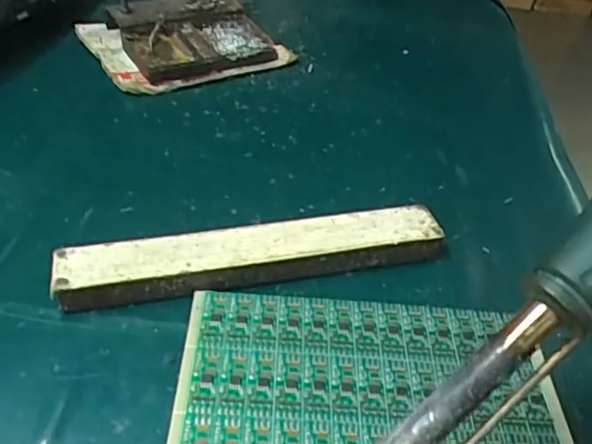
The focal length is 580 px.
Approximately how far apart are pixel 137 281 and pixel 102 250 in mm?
26

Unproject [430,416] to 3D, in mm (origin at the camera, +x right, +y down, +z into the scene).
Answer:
(44, 64, 188)

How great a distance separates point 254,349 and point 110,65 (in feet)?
0.96

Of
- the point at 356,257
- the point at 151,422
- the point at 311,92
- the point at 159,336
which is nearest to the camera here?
the point at 151,422

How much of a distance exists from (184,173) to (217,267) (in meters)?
0.10

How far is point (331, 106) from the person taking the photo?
0.45 metres

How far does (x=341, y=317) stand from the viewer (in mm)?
278

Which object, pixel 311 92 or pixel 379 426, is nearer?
pixel 379 426

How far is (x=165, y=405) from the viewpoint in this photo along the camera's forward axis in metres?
0.24

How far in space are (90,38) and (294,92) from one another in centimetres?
17.8

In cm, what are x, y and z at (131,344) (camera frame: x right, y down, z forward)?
(-7.6, 5.7, 26.5)

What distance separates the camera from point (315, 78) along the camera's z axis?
0.48 meters

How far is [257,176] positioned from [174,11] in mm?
207

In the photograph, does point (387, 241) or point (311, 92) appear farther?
point (311, 92)

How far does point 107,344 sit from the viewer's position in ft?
0.86

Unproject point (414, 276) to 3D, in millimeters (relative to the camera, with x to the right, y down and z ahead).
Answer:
(65, 30, 317)

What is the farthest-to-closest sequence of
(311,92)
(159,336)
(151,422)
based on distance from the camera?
(311,92) > (159,336) > (151,422)

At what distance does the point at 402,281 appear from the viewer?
1.030ft

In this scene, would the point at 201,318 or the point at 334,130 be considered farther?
the point at 334,130

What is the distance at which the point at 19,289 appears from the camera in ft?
0.92

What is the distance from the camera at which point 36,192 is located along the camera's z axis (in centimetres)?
33.6

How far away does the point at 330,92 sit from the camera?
46.1 centimetres

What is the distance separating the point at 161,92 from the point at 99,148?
8.1cm
